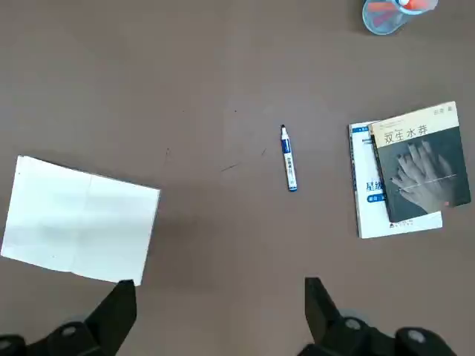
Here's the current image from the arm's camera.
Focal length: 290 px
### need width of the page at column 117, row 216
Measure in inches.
approx. 5 inches

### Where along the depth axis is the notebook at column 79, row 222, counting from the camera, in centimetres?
approx. 58 centimetres

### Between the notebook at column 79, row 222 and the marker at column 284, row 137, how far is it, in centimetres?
approx. 45 centimetres

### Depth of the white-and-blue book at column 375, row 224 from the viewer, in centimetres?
approx. 60 centimetres

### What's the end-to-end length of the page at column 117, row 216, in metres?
approx. 0.21 metres

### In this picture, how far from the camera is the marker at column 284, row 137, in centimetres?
approx. 58 centimetres

